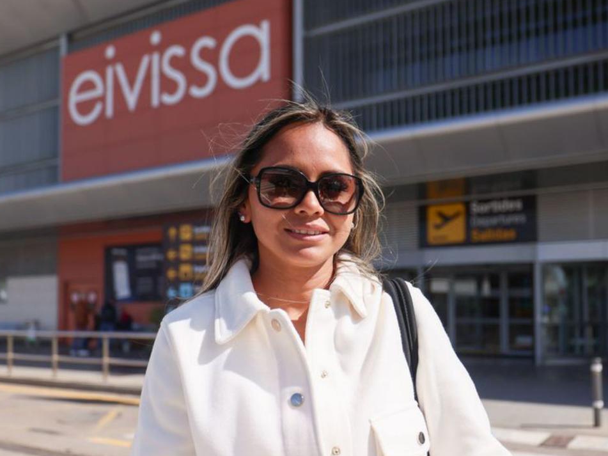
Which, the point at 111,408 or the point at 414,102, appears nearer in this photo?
the point at 111,408

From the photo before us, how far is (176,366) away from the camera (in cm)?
160

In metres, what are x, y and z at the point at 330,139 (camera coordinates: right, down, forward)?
(0.06, -0.20, 1.74)

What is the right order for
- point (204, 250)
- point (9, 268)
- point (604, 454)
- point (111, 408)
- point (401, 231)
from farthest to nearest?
1. point (9, 268)
2. point (401, 231)
3. point (204, 250)
4. point (111, 408)
5. point (604, 454)

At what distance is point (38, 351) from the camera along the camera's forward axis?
22.5 m

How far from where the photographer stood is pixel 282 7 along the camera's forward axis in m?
18.3

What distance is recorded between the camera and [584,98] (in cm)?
1278

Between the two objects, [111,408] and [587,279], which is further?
[587,279]

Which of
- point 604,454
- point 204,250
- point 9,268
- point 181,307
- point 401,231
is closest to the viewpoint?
point 181,307

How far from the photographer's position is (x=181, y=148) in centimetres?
1997

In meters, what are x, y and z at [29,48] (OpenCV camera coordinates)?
(-8.88, -5.80, 25.01)

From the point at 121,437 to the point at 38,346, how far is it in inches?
665

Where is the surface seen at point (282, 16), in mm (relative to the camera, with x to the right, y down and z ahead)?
(-515, -5008, 18221)

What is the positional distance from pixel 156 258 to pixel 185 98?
4584mm

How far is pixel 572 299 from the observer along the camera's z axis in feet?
53.8

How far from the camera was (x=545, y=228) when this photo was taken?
15994 mm

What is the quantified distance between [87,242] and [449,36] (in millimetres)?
13269

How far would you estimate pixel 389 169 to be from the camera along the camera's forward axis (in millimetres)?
15583

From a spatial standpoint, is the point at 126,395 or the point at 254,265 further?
the point at 126,395

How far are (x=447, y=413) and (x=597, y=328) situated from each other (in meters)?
16.2

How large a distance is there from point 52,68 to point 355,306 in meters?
24.8

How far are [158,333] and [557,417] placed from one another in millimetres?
8473

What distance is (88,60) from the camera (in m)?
22.5
